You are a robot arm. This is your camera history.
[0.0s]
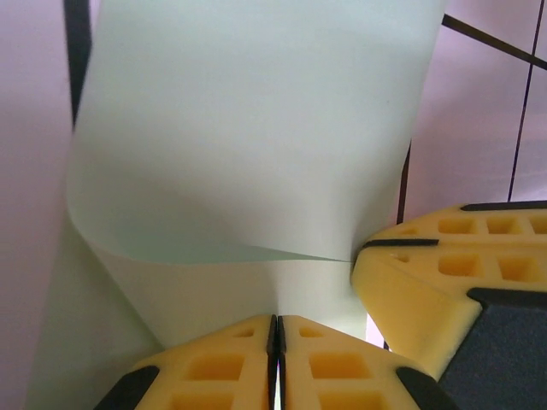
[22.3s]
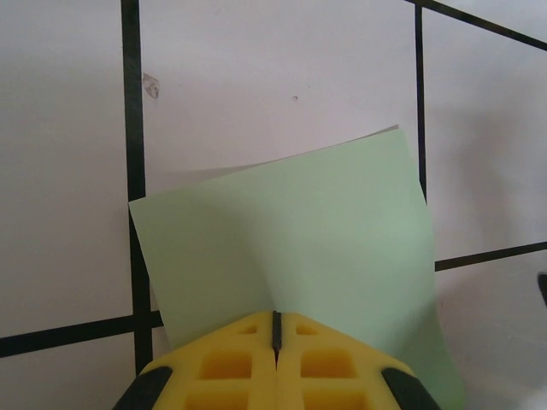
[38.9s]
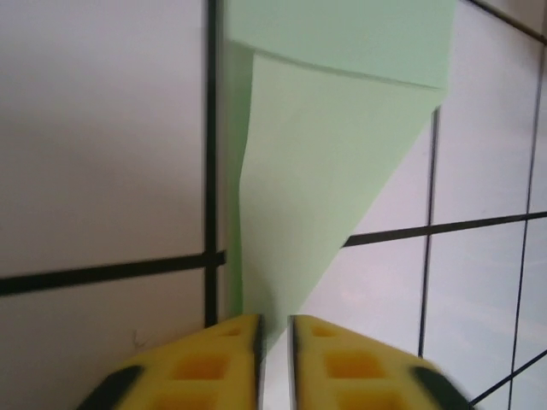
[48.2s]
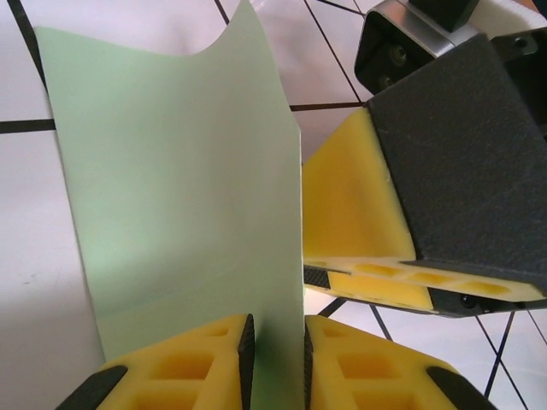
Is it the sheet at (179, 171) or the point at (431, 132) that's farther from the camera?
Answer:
the sheet at (179, 171)
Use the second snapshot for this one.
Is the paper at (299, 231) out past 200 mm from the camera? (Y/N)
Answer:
N
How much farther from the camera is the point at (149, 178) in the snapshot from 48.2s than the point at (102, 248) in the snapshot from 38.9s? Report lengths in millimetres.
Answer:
42 mm
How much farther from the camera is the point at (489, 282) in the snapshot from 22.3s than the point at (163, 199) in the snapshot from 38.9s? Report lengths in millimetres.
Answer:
63 mm
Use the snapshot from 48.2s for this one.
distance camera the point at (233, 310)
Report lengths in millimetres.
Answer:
107 mm
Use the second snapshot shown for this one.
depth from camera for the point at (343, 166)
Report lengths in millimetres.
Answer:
107 mm
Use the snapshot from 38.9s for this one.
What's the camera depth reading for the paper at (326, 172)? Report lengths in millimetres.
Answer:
110 mm
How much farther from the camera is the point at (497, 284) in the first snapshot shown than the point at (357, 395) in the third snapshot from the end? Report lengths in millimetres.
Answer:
20 mm
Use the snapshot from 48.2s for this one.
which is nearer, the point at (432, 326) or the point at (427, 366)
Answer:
the point at (427, 366)
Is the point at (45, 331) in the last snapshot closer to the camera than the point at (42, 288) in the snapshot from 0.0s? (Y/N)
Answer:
N
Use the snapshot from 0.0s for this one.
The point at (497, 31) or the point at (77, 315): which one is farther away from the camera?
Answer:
the point at (497, 31)
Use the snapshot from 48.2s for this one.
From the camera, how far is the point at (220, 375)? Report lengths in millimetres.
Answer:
62 mm
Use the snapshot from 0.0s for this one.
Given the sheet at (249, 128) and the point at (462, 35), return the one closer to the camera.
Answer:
the sheet at (249, 128)
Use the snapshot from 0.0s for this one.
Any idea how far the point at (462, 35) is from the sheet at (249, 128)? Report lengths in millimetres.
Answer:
102 mm
